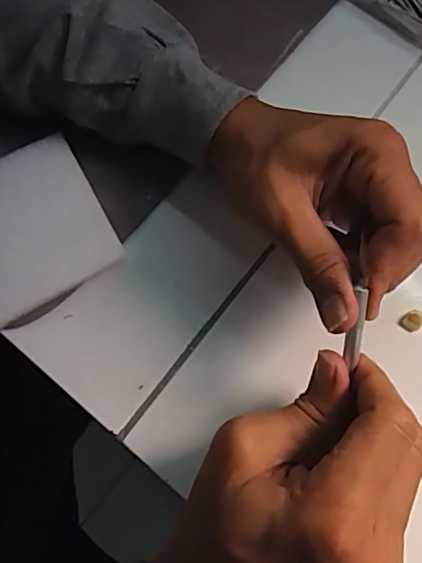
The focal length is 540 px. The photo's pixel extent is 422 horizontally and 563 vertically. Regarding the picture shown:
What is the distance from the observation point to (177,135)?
299mm

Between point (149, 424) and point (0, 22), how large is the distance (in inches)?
9.49

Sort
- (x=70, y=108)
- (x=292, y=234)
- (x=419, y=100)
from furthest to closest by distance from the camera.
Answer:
(x=419, y=100) → (x=70, y=108) → (x=292, y=234)

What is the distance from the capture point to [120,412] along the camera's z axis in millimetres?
319

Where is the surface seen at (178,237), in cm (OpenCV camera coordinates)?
(-2.0, -3.0, 33.8)

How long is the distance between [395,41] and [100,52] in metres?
0.21

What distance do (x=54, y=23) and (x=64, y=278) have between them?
14.5 centimetres

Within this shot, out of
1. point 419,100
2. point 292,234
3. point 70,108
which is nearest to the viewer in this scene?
point 292,234

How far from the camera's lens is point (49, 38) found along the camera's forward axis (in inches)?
11.49

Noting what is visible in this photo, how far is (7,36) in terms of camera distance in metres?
0.29

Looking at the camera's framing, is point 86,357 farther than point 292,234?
Yes

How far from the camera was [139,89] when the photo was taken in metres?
0.29

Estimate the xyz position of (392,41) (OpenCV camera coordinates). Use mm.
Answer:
(133, -177, 362)

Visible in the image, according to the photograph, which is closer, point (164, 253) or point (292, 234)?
point (292, 234)

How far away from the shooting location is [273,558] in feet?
0.80

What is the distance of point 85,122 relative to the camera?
1.053ft

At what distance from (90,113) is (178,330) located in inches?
5.46

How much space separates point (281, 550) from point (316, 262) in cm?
12.2

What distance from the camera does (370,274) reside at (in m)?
0.25

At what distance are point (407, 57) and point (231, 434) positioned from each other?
28.3cm

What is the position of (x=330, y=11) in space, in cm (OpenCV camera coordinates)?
(8.9, -20.1, 36.5)

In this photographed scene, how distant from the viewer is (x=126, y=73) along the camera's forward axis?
0.29 metres

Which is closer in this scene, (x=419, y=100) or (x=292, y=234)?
(x=292, y=234)
